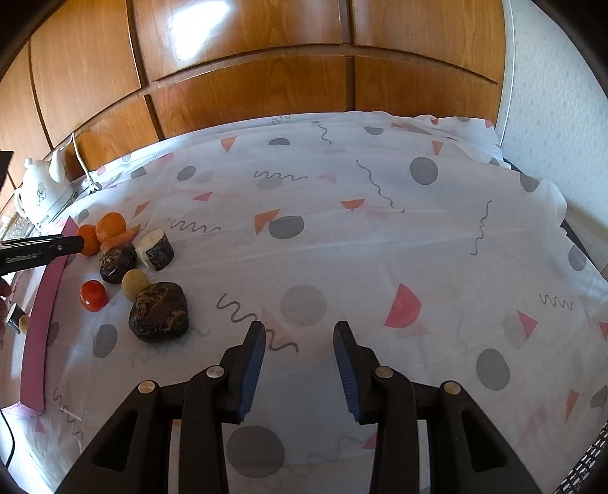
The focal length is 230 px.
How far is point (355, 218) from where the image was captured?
7.94 inches

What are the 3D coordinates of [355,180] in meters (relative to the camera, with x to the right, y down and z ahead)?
(0.063, -0.093, 0.242)

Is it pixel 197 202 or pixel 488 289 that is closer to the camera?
pixel 488 289

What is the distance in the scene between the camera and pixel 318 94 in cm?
34.5

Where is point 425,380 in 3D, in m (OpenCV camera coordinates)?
(0.072, 0.066, 0.107)

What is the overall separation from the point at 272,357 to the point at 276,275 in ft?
0.20

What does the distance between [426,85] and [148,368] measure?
58.3cm

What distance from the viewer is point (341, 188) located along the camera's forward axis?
236 millimetres

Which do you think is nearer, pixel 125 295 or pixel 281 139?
pixel 125 295

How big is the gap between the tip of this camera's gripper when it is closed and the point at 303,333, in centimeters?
1.0

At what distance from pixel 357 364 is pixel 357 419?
0.02 metres

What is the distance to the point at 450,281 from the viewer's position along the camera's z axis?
14.9 cm

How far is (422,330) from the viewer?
0.13 metres

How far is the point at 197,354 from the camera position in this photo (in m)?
0.13

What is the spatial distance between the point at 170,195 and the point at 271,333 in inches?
9.37

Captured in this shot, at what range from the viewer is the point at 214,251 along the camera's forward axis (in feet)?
0.63

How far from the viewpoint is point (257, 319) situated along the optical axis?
147 mm

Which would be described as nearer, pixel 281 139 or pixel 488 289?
pixel 488 289

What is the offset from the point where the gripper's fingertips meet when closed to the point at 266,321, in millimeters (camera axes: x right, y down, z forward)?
(-21, 0, 16)

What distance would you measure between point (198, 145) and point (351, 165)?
0.22 m

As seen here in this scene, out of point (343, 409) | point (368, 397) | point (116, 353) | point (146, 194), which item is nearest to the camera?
point (368, 397)

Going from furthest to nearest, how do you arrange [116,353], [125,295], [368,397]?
1. [125,295]
2. [116,353]
3. [368,397]

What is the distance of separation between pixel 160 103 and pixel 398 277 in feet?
1.65

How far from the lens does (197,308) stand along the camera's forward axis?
15.5 cm

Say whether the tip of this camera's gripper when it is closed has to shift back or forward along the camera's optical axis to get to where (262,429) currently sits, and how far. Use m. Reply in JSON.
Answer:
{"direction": "back", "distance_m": 0.031}

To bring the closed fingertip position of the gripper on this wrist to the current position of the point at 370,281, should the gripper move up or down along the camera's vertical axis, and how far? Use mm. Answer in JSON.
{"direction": "up", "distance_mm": 25}

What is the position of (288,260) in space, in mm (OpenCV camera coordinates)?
(-8, -4, 177)
